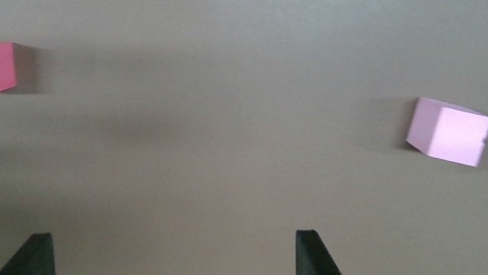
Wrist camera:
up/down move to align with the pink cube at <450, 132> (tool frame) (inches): down 1.2
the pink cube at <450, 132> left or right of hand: right
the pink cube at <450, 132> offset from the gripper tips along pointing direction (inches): 12.4
